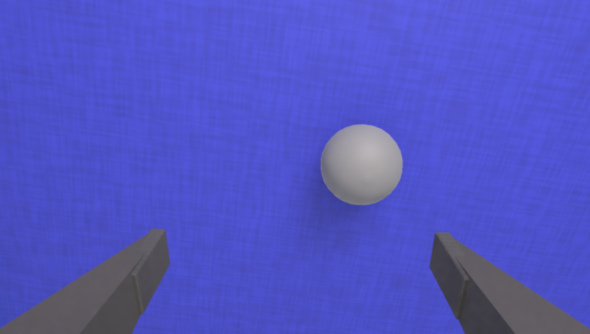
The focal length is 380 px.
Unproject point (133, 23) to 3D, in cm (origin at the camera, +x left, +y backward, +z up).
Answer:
(11.3, -26.1, 10.0)

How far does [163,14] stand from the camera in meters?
0.259

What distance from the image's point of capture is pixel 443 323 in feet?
1.146

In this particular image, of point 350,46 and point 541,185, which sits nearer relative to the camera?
point 350,46

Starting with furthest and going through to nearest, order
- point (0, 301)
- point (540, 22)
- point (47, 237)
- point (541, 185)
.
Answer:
point (0, 301) > point (47, 237) > point (541, 185) > point (540, 22)

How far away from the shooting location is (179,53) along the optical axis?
26.8 centimetres

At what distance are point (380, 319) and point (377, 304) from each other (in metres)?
0.017

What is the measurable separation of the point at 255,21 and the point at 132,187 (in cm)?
16.4

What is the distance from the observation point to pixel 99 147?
0.294 m

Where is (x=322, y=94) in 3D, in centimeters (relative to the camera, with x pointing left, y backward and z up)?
(-2.0, -27.6, 5.3)

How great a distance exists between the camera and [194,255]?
0.328 meters

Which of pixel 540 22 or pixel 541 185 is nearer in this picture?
pixel 540 22

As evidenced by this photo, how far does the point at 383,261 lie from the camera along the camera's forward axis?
12.86 inches

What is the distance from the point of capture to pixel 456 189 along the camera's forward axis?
30.1 centimetres

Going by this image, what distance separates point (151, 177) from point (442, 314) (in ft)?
0.936

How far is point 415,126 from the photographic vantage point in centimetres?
28.3

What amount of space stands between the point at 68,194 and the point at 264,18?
0.700ft

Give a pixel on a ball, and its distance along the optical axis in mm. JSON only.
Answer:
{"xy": [361, 164], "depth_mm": 237}
